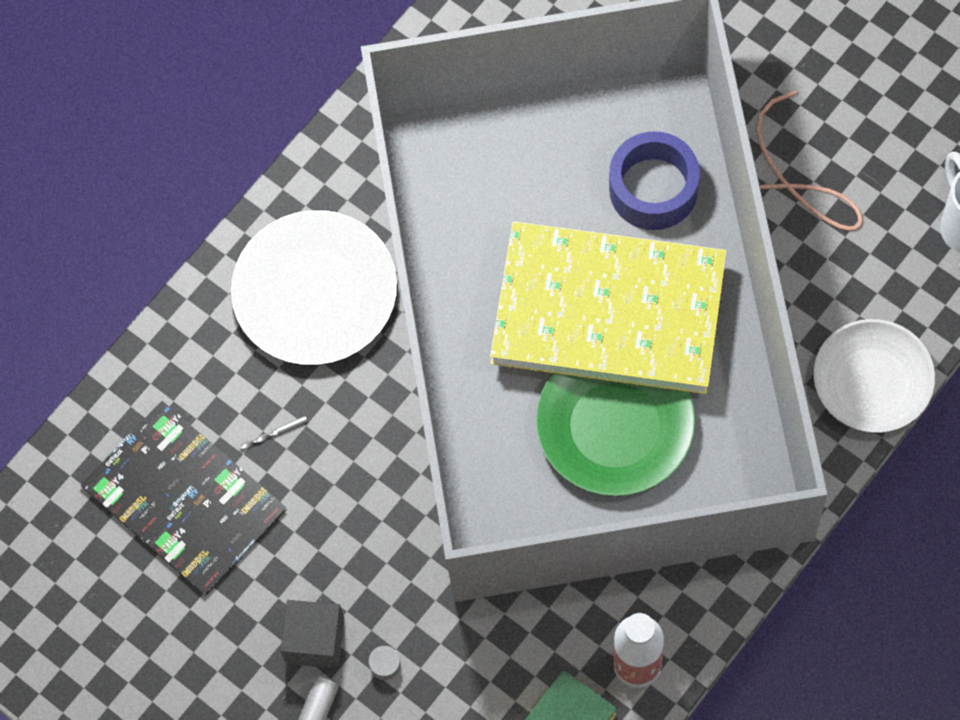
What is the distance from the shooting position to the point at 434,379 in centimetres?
292.7

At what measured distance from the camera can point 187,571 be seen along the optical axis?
2.855 metres

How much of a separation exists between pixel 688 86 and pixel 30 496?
35.19 inches

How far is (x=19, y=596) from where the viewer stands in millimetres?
2863

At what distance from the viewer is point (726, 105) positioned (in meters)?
2.905

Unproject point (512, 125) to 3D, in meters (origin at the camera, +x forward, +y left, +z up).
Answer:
(3.033, -0.038, 0.274)

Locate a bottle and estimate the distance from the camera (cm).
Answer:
(638,651), 268.0 cm

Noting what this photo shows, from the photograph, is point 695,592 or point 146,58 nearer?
point 695,592

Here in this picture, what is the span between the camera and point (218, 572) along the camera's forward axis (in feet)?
9.359

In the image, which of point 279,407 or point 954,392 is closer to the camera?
point 279,407

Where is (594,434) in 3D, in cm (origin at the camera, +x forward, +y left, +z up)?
(289.2, -12.7, -8.3)

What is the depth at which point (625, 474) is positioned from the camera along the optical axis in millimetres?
2869

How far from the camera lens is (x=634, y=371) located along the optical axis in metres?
2.870

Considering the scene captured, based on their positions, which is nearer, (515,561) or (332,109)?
(515,561)

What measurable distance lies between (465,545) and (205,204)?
1.328 m

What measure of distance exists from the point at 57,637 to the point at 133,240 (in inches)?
50.33

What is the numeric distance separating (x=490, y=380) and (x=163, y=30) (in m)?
1.438

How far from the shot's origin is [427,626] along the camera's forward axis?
2.832 meters
